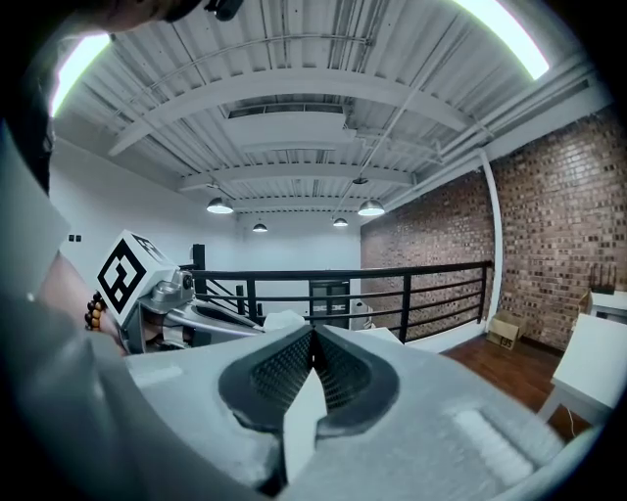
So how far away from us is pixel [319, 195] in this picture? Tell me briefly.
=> Roughly 15.5 ft from the viewpoint.
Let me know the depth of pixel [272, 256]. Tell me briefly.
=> Pixel [272, 256] sits about 19.8 ft away.
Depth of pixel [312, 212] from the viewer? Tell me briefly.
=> It's about 20.6 ft away.
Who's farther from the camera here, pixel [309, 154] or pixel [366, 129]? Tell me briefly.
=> The more distant is pixel [309, 154].
